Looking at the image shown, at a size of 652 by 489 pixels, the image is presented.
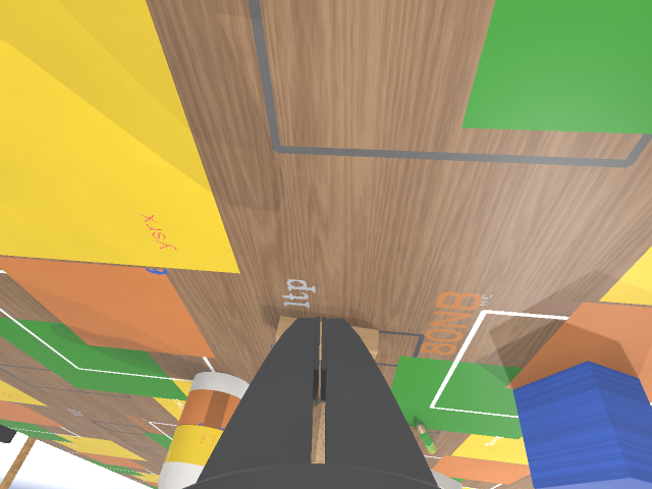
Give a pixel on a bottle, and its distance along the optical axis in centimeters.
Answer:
(200, 427), 28.6 centimeters

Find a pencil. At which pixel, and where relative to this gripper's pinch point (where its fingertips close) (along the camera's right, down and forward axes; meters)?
(426, 438), offset (0.099, 0.151, 0.205)

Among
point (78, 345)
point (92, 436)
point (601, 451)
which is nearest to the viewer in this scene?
point (601, 451)

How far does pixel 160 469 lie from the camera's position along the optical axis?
788 mm

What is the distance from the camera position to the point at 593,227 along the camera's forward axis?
146mm

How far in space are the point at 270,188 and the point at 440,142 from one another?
6.8cm

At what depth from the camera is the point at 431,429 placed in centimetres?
36.3

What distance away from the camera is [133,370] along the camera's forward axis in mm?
336

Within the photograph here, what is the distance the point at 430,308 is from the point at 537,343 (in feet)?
0.239

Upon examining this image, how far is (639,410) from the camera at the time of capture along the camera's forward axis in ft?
0.709

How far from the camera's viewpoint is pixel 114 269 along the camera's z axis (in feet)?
0.693

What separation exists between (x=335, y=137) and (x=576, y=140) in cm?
7.8

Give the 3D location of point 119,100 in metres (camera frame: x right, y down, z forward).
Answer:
(-0.072, -0.050, 0.128)

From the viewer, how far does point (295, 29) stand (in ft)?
0.342

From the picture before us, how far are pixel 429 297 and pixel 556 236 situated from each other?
0.067 m

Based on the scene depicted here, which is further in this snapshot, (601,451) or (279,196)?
(601,451)

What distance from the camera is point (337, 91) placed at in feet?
0.382

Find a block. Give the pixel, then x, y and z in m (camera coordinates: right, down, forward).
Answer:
(587, 429), at (0.150, 0.106, 0.212)

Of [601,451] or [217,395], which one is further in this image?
[217,395]

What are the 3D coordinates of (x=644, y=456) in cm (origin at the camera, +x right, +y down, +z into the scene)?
(16.9, 11.3, 19.6)
